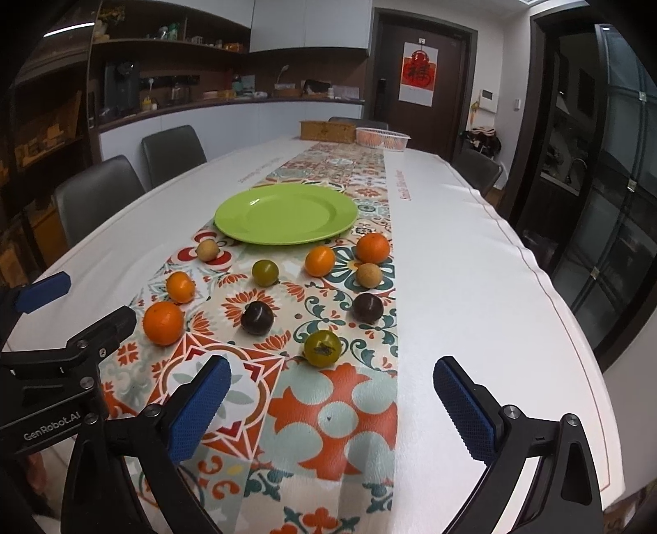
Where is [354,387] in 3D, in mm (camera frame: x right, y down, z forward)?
(17, 79, 181)

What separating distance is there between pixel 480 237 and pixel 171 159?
4.197 ft

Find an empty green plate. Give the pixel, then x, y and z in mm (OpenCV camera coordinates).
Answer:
[286,214], at (-74, -109, 387)

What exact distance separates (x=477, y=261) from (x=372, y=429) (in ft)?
0.985

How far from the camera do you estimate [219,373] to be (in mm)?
96

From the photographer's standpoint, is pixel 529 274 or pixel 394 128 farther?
pixel 394 128

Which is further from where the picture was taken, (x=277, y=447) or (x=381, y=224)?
(x=381, y=224)

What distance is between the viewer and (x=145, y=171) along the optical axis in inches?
34.13

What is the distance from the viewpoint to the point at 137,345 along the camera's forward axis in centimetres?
18.3

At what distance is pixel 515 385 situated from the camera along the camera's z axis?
179mm

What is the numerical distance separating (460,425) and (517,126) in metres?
2.275

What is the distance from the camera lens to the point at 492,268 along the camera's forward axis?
330 millimetres

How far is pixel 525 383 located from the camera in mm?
180

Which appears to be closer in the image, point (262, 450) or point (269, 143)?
point (262, 450)

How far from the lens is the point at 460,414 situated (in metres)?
0.078

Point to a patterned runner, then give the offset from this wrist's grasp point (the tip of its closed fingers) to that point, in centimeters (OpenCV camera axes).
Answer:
(329, 411), offset (-0.3, 5.5, 3.6)

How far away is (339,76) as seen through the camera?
1723 millimetres

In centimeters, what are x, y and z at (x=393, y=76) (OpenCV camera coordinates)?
(59.1, -198.7, 177.6)

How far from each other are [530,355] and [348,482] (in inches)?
8.96
